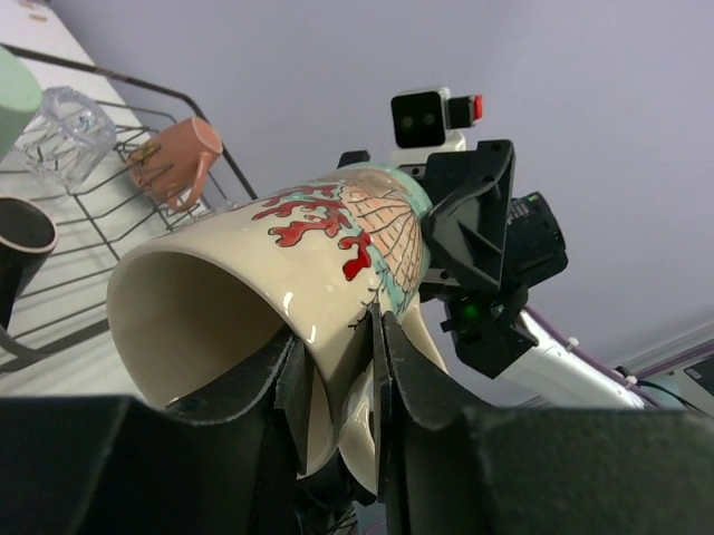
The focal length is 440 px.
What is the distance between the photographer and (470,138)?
2.207ft

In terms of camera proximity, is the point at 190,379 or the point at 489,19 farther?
the point at 489,19

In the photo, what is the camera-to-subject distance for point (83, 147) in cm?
38.2

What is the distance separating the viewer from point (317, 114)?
2.263ft

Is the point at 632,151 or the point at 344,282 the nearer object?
the point at 344,282

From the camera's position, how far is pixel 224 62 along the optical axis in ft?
2.233

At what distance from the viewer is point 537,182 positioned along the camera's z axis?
0.682 meters

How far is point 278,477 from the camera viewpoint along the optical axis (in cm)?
8.4

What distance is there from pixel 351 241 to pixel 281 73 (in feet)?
2.016

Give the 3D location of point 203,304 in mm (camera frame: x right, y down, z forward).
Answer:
(-65, 14, 177)

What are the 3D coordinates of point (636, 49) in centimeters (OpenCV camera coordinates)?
(38.2, -31.0, 60.2)

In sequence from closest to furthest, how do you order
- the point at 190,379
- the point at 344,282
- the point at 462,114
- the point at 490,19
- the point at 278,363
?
1. the point at 278,363
2. the point at 344,282
3. the point at 190,379
4. the point at 462,114
5. the point at 490,19

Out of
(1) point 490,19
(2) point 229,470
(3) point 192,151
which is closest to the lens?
(2) point 229,470

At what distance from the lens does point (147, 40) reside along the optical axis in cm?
68.4

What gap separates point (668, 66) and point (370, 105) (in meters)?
0.425

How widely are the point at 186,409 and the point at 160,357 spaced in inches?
4.02

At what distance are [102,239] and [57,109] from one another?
0.153m

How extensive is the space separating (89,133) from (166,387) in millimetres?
340

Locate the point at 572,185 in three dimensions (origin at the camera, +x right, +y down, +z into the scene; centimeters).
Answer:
(32.7, -13.4, 67.7)

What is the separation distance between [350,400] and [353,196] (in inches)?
3.16

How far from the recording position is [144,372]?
15.7 cm

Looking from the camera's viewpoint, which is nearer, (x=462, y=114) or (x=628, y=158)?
(x=462, y=114)

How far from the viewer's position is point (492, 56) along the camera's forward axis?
2.061 ft
